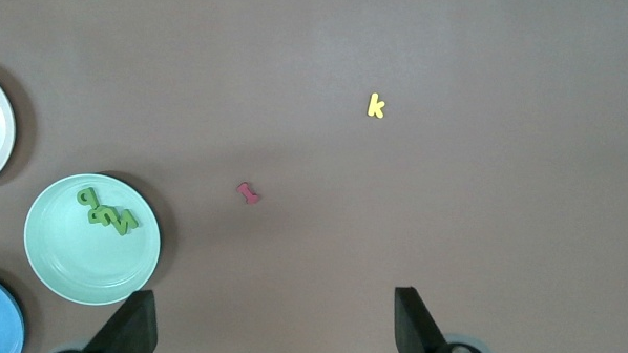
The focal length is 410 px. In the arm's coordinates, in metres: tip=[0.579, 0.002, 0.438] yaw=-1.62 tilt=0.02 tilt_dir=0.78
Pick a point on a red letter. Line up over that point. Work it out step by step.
Red letter: pixel (249, 193)
Spot straight below the gripper: (297, 157)
Error right in the picture ≈ -0.072 m
Error up in the picture ≈ -0.054 m
Picture right, in the arm's axes = (cos(yaw), sin(yaw)) = (cos(-1.62), sin(-1.62)) = (-0.049, -0.999)
Picture up, in the arm's axes = (-sin(yaw), cos(yaw)) = (0.999, -0.049)
Move = error right × picture right + error up × picture up = -0.072 × (-0.049, -0.999) + (-0.054) × (0.999, -0.049) = (-0.050, 0.075) m
Goal = tip + move = (0.579, 0.002) + (-0.050, 0.075) = (0.529, 0.077) m
Distance to move = √((-0.050)² + 0.075²) = 0.090 m
Lined up before the move (within 0.02 m)? 0.090 ≥ 0.02, so no
